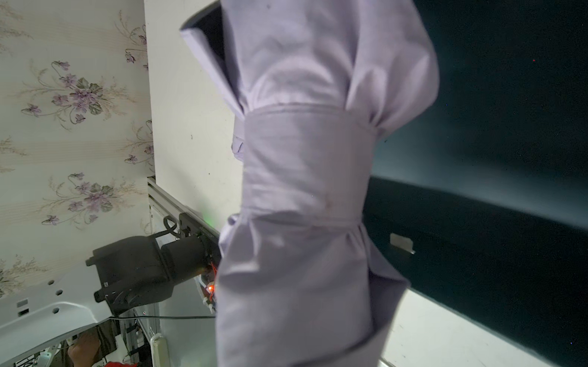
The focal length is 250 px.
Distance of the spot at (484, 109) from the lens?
about 14.5 centimetres
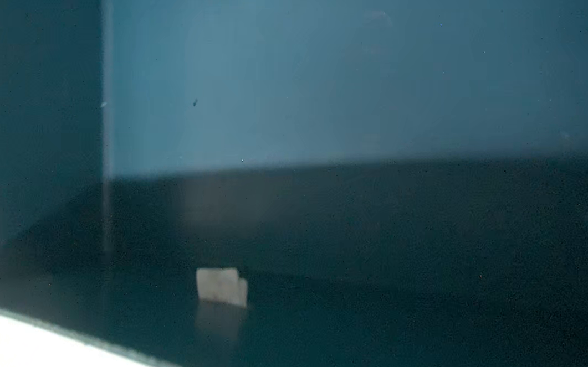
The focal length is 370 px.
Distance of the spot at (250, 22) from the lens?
about 11.6 centimetres
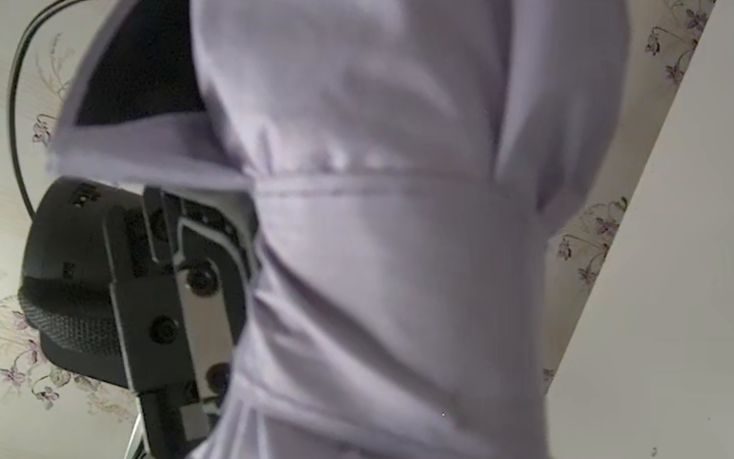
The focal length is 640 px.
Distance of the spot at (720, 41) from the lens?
about 63.6 centimetres
